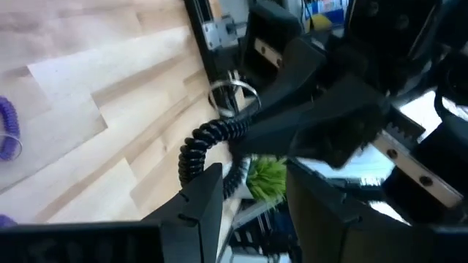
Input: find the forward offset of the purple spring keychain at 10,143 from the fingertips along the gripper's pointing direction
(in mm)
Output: Approximately 84 mm.
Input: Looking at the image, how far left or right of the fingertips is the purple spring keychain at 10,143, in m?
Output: 0.20 m to the left.
